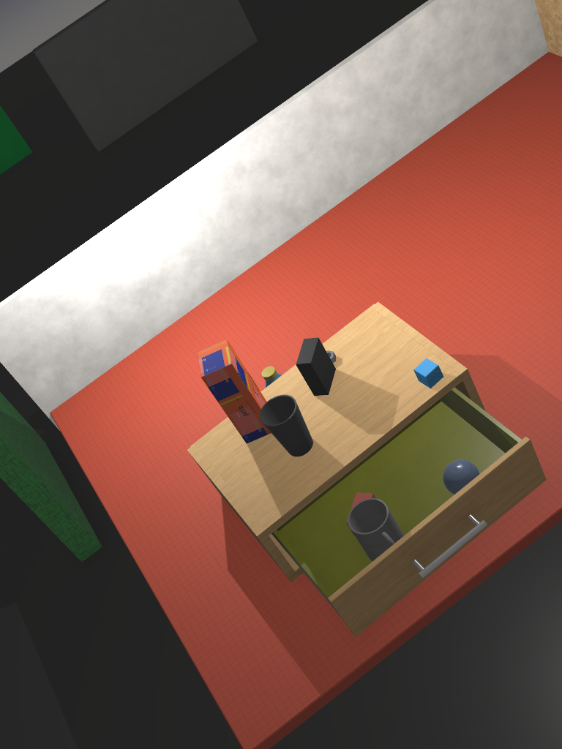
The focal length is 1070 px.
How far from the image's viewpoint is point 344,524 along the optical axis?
2.03 m

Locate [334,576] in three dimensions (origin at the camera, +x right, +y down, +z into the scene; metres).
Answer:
(0.098, 0.368, 1.958)

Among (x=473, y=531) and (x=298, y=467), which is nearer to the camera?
(x=473, y=531)

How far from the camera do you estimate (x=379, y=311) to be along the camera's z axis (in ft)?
7.14

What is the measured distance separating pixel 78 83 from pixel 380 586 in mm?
3399

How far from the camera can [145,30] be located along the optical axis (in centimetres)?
464.7

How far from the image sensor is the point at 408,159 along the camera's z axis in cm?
276.7

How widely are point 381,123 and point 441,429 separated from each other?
964mm

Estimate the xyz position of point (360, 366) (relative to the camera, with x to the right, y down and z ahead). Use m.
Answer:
(0.155, -0.015, 2.094)

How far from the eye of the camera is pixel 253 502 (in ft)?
6.46

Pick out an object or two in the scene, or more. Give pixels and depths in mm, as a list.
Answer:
- box (315, 366): 2035 mm
- cup (287, 424): 1926 mm

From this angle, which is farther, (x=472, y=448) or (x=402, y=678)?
(x=402, y=678)

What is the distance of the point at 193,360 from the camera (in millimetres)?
2575

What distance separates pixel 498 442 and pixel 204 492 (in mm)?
643

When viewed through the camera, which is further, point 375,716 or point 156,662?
point 156,662

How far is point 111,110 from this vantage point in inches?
187.10

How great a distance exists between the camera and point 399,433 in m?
2.12

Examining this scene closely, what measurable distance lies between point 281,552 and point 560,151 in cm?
119.6
